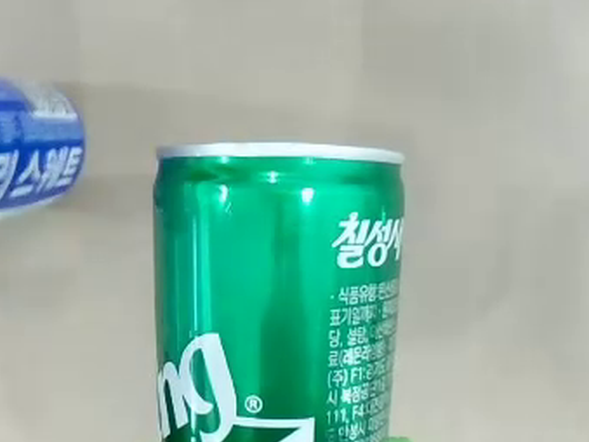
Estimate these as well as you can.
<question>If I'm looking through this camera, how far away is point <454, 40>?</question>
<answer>9.2 inches</answer>
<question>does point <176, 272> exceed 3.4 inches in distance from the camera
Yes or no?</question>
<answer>yes</answer>
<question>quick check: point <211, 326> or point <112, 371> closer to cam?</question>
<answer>point <211, 326></answer>
